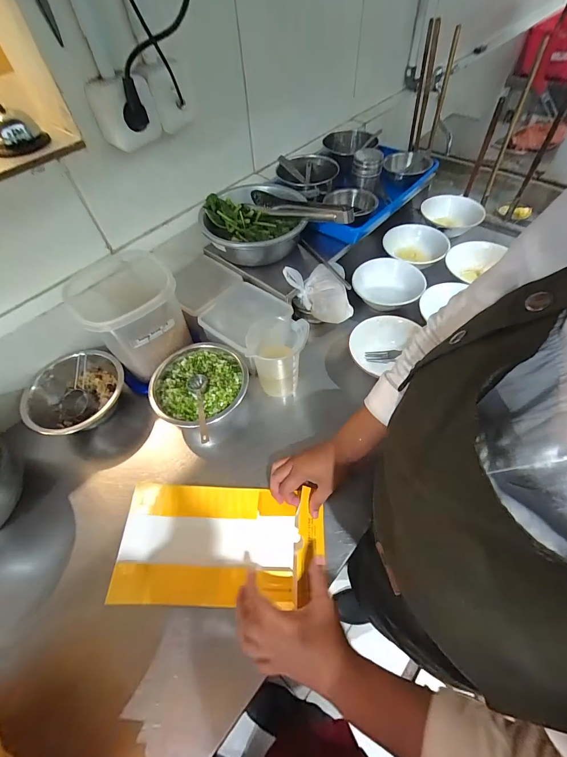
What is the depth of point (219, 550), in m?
0.44
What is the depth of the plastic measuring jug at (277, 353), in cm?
57.3
